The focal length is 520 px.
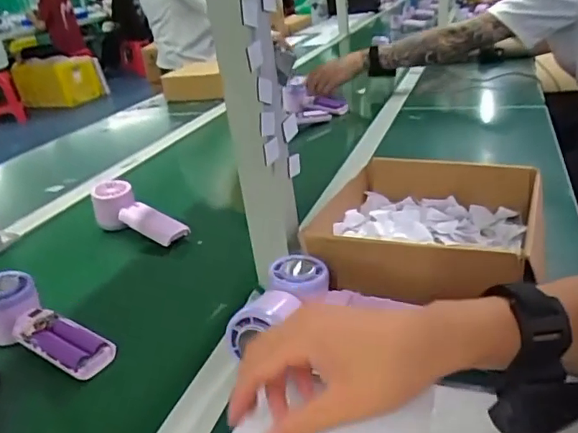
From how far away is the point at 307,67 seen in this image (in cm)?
191.9

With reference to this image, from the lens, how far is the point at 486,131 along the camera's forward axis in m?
1.035

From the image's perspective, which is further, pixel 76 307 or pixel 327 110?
pixel 327 110

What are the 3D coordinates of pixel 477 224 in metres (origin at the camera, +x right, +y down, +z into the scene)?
(0.219, 0.009, 0.590)

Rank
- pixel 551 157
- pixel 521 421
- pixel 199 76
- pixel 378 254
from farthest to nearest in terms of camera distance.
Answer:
1. pixel 199 76
2. pixel 551 157
3. pixel 378 254
4. pixel 521 421

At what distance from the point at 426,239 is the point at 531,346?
25.7cm

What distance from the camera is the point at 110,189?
0.737 m

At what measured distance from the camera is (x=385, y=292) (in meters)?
0.474

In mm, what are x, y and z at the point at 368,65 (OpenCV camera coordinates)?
(190, -360, 1225)

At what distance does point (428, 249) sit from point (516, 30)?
0.949m

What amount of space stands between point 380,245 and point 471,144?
0.645 meters

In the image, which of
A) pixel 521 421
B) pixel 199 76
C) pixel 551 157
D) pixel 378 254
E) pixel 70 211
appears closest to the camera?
pixel 521 421

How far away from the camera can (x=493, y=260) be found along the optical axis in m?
0.429

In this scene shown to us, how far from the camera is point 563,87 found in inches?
60.06

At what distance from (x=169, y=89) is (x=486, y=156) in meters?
0.852

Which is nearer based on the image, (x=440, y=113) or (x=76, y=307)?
(x=76, y=307)

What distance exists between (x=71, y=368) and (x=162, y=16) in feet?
4.848

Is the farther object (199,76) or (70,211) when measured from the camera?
(199,76)

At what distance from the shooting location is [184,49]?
5.793 ft

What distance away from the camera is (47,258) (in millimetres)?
725

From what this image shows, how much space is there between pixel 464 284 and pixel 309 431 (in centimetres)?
21.3

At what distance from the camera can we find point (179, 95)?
1.429 metres

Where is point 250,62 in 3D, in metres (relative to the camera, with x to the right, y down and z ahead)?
(-0.032, -0.128, 0.432)
